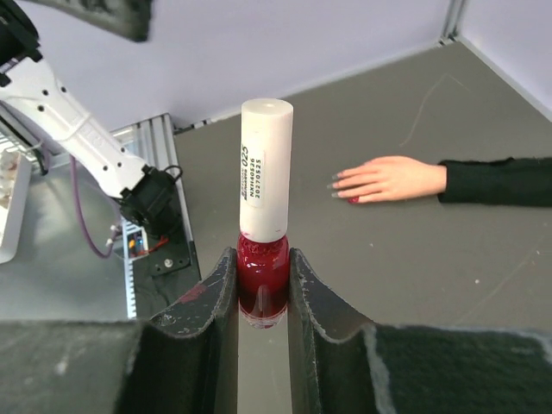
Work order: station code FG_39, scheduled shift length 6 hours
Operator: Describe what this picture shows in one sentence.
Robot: A gripper holds a small bottle of red liquid with a white cap above a gray surface, where a lifelike hand with a black sleeve lies, with a white and black robot arm at the left.
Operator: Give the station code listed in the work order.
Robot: FG_39
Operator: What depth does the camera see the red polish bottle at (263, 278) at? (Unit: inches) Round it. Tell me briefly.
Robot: The range from the camera to the red polish bottle at (263, 278) is 5 inches.
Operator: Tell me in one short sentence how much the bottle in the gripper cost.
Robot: The photo doesn't show what the bottle cost, so I can't tell.
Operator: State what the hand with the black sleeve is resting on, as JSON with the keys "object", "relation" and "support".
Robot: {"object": "hand with black sleeve", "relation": "on", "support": "gray surface"}
